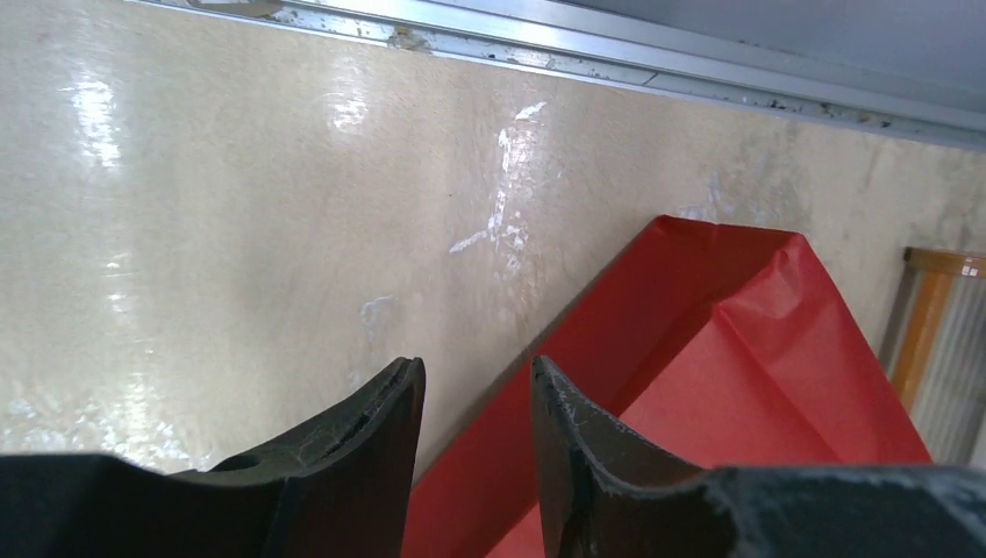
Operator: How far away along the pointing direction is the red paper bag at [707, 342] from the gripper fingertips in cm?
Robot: Roughly 1.9 cm.
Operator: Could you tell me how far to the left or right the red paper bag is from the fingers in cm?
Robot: Right by 7.9 cm.
